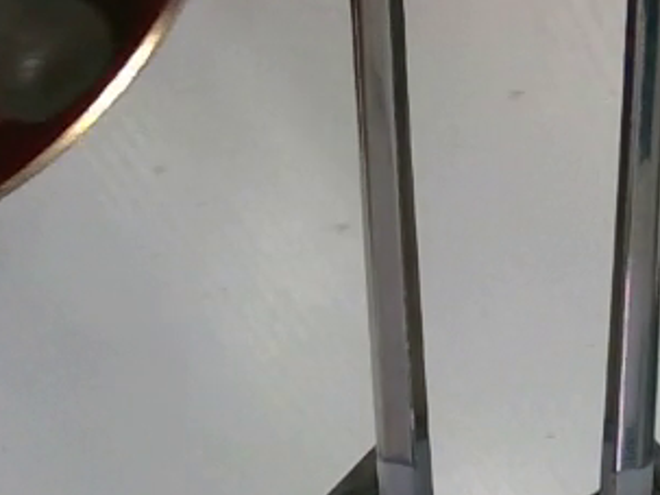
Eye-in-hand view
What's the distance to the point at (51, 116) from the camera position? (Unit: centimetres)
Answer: 24.8 centimetres.
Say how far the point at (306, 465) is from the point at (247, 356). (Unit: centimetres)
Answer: 4.7 centimetres.
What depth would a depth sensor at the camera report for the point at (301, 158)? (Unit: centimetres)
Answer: 27.9 centimetres.
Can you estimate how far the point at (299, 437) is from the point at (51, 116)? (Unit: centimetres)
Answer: 12.8 centimetres.
